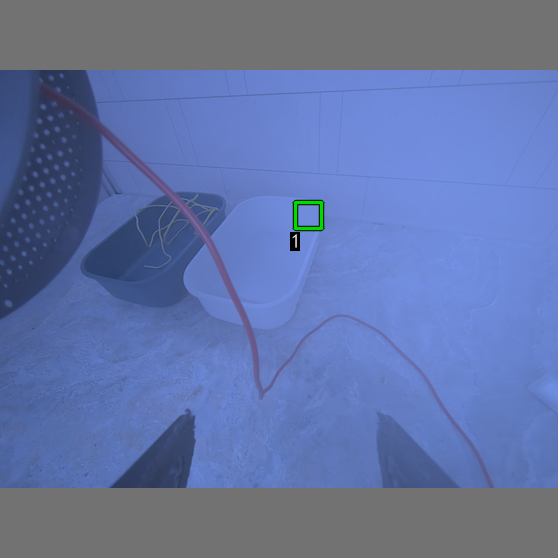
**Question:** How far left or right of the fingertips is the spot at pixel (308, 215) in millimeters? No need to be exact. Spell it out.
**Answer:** fifty millimetres right

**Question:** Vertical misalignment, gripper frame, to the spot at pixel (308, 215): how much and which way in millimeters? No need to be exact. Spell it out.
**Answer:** seventeen millimetres up

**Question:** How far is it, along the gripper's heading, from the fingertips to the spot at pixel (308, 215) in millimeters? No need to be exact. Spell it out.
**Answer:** three hundred seventy-eight millimetres

